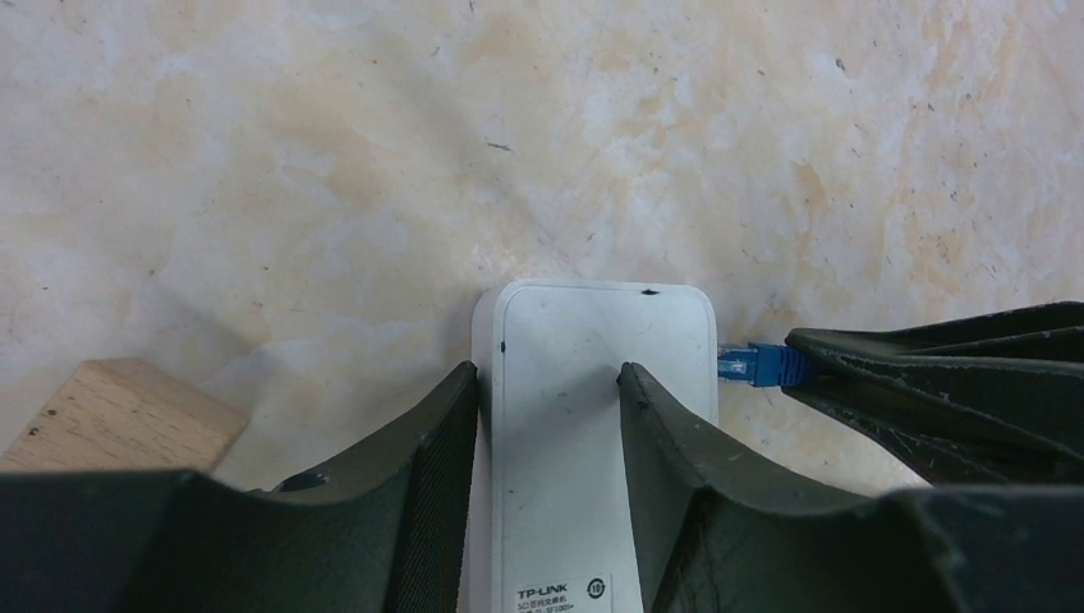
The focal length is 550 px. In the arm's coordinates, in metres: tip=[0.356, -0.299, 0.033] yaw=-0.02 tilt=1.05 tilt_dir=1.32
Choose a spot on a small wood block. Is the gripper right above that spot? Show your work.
Small wood block: pixel (125, 418)
Going straight down, the gripper lands at: (550, 378)
Offset right in the image ≈ -0.091 m
Offset up in the image ≈ -0.008 m
Image right, in the arm's axes = (cos(yaw), sin(yaw)) = (cos(-0.02), sin(-0.02)) = (1.000, -0.020)
Image up, in the arm's axes = (-sin(yaw), cos(yaw)) = (0.020, 1.000)
Move = offset right * image right + offset up * image up = -0.091 * (1.000, -0.020) + (-0.008) * (0.020, 1.000) = (-0.091, -0.006) m
New position = tip + move = (0.356, -0.299) + (-0.091, -0.006) = (0.265, -0.305) m
Length of the move = sqrt((-0.091)^2 + (-0.006)^2) = 0.091 m
Lined up (within 0.02 m)? 0.091 >= 0.02, so no
